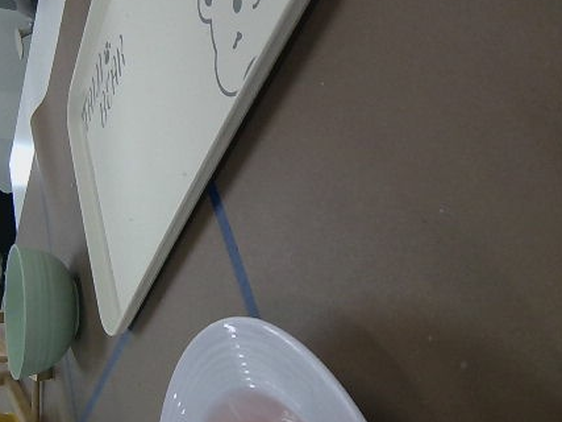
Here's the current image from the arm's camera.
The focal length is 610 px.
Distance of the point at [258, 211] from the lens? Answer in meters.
0.306
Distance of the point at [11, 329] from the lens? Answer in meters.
0.665
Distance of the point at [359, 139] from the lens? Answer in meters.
0.238
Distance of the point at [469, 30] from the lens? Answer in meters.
0.191
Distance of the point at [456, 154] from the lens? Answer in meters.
0.195
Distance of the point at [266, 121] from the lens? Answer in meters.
0.301
